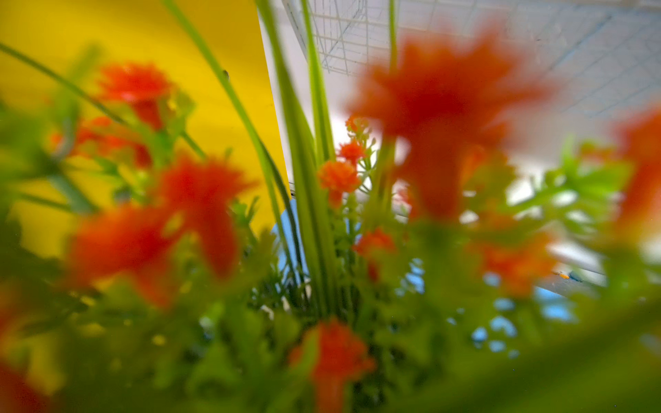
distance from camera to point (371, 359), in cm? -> Somewhere near 6.9 cm.
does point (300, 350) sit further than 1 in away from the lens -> Yes.
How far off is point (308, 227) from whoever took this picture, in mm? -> Point (308, 227) sits about 95 mm away.
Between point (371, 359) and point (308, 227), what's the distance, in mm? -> That's roughly 48 mm.
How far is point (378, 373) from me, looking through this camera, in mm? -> It's about 67 mm away.
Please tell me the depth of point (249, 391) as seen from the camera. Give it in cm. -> Point (249, 391) sits about 6.1 cm away.
